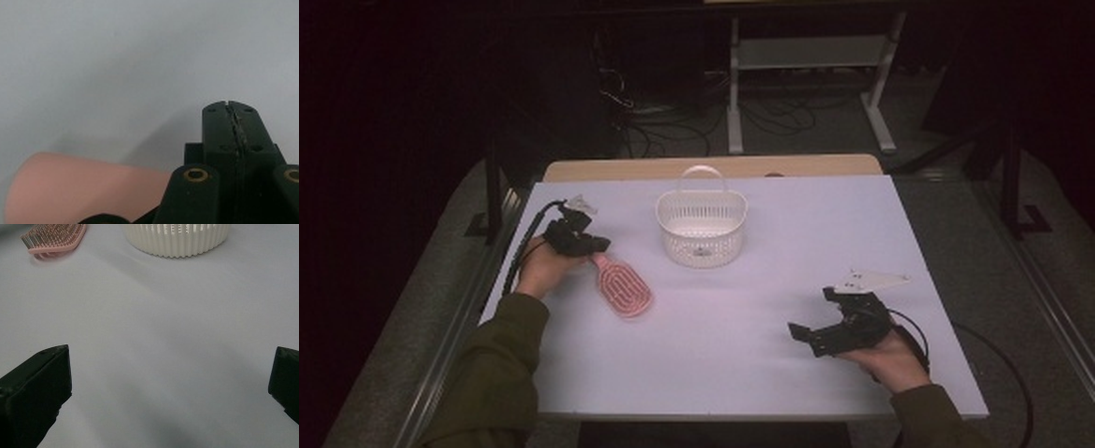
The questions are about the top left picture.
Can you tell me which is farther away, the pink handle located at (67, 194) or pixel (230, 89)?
pixel (230, 89)
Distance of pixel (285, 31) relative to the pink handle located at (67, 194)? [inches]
4.6
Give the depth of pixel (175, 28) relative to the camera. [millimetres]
145
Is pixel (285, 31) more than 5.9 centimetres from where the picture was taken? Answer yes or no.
Yes.
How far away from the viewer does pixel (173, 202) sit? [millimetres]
63
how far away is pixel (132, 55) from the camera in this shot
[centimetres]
14.4
